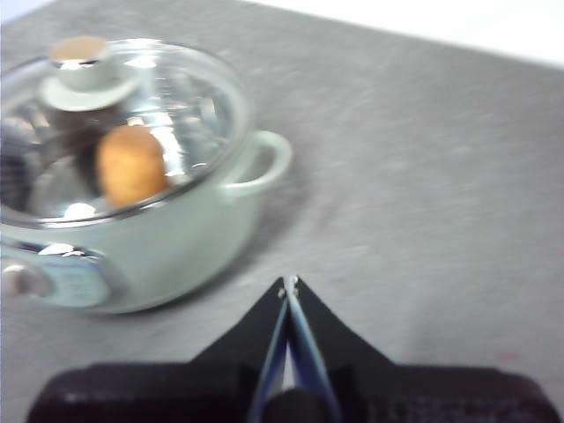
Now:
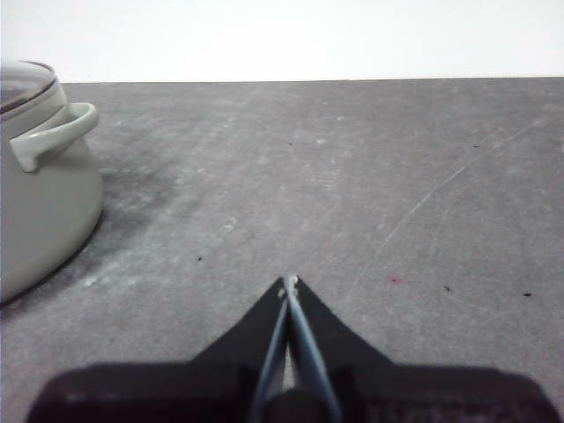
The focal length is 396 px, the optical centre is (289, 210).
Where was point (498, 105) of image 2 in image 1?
out of view
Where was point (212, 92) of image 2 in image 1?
[349, 40]
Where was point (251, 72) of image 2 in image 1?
[395, 20]
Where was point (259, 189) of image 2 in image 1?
[397, 205]
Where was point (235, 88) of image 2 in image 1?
[374, 39]
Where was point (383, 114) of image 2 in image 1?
[538, 121]
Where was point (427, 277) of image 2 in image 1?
[552, 364]
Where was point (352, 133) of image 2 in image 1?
[499, 145]
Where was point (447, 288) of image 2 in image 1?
out of view
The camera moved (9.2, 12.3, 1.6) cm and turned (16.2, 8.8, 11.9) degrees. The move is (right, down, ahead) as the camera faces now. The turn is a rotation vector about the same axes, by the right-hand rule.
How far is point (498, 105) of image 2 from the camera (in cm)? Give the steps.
Same point in image 1: out of view, so can't triangulate
Depth by eye ≈ 57.1 cm
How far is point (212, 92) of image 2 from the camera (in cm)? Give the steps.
Same point in image 1: (349, 40)
Lens distortion: small
With the camera's turn undone = (349, 40) rotated by (-16.2, -8.8, -11.9) degrees = (263, 159)
Parallax in y = 159 - 92 = 67 px
Pixels from centre = 159 - 210 = -51 px
Depth = (focal length * move down - pixels from centre * move ahead) / parallax = (396 * 12.3 - (-51) * 1.6) / 67 = (4870.8 - (-81.6)) / 67 = 4952.4 / 67 = 73.9 cm
